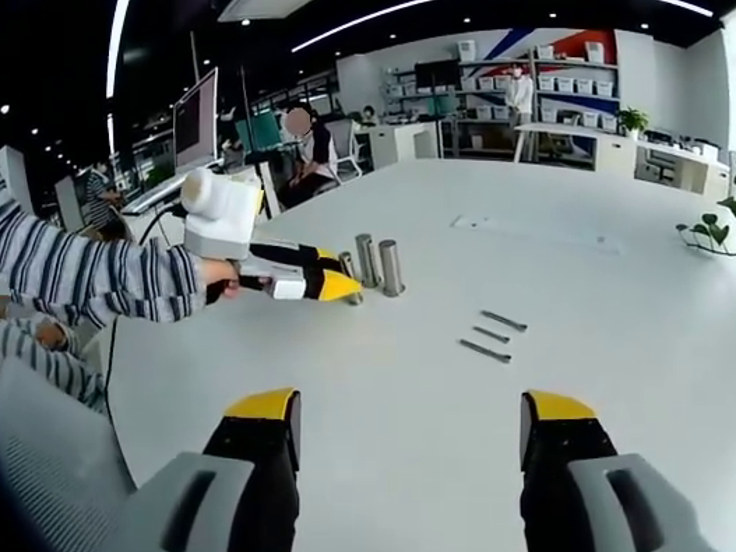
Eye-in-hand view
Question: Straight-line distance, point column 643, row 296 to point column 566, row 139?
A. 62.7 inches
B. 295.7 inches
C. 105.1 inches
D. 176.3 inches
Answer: D. 176.3 inches

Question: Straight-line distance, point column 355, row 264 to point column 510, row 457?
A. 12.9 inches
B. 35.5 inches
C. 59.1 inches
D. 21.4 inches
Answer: A. 12.9 inches

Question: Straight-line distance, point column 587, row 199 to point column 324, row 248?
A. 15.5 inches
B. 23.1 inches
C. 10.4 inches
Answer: B. 23.1 inches

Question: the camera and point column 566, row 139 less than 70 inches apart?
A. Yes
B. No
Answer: B. No

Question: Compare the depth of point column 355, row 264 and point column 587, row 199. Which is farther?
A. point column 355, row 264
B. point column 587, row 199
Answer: B. point column 587, row 199

